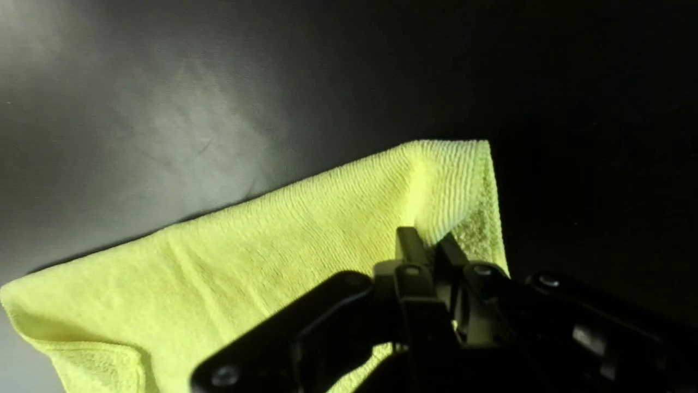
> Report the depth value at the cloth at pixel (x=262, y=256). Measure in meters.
0.220 m.
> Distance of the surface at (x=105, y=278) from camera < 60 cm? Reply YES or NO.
YES.
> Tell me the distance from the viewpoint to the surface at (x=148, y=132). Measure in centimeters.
22.8 cm.
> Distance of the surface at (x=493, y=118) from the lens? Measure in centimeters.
17.2 cm.
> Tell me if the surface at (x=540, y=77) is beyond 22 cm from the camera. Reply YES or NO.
NO.
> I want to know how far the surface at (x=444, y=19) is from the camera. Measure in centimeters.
16.6 cm.
